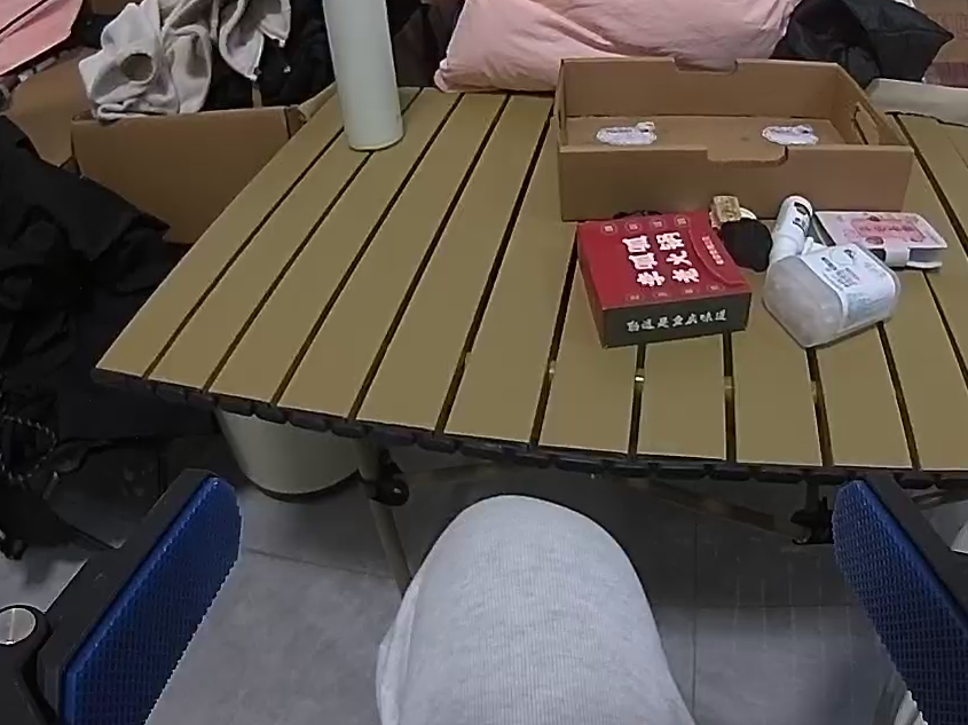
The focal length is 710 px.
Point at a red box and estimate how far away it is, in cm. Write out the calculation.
Position in the image: (659, 280)
Opposite edges: (587, 286), (741, 268)
Size in pixels = √((741 - 587)² + (286 - 268)²) = 155 px
True size ≈ 10.9 cm
Distance = focal length · true size / size in pixels = 710 · 10.9 / 155 = 49.9 cm
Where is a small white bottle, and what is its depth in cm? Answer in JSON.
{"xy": [789, 220], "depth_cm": 53.5}
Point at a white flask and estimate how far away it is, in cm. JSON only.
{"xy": [357, 40], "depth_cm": 65.4}
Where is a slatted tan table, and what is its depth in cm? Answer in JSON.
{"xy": [423, 276], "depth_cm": 54.7}
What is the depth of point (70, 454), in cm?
65.3
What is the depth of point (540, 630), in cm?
28.2
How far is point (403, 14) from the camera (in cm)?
99.6
